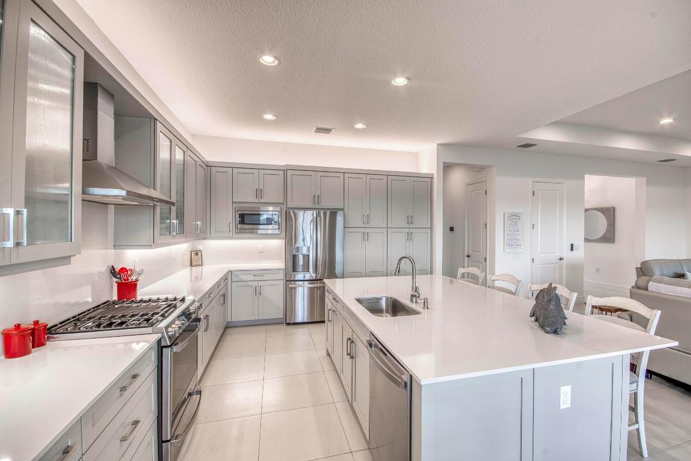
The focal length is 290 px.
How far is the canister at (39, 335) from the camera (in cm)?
148.4
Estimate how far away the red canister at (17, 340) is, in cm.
141.9
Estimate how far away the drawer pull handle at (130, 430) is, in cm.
129.8
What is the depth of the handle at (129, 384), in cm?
129.9
